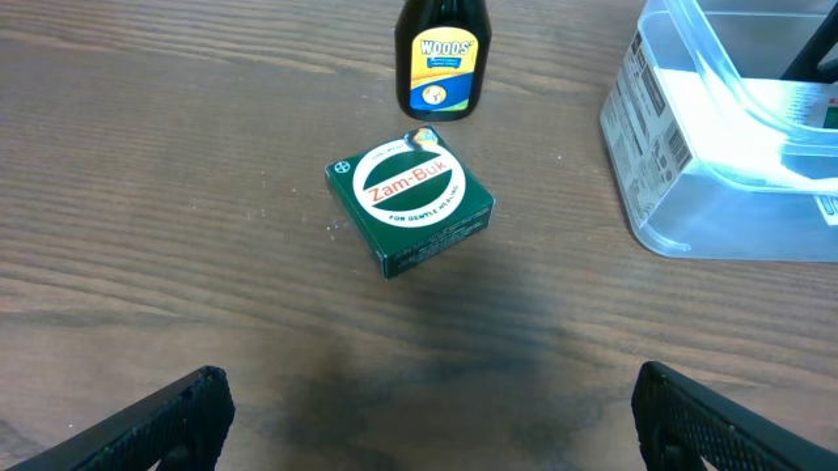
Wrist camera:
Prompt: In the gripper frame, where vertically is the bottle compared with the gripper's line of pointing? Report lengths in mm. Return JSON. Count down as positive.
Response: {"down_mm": -72}

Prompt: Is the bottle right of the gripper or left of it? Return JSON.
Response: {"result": "right"}

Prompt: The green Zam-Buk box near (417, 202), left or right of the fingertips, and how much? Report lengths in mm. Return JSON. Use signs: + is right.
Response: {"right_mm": -2}

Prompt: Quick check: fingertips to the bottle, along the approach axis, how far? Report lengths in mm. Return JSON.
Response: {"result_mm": 173}

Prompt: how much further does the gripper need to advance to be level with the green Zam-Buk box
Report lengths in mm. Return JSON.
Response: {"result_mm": 125}

